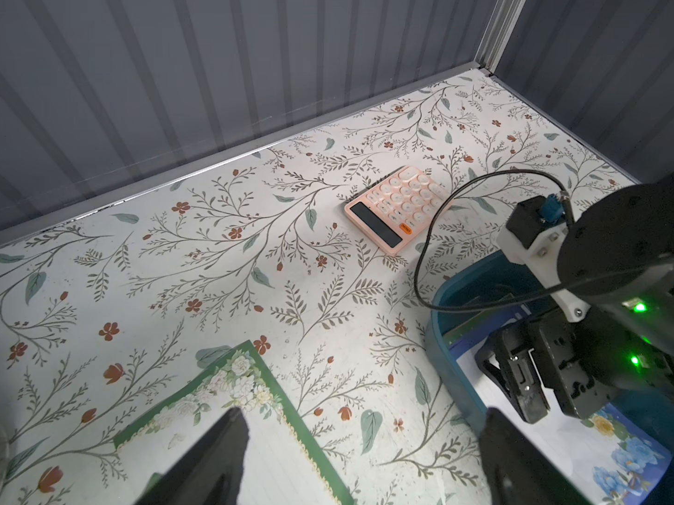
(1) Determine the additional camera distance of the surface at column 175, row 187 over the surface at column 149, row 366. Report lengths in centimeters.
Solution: Approx. 10.5 centimetres
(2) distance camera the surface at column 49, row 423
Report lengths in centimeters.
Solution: Approx. 27.6 centimetres
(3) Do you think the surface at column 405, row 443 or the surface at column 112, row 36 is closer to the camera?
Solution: The surface at column 405, row 443
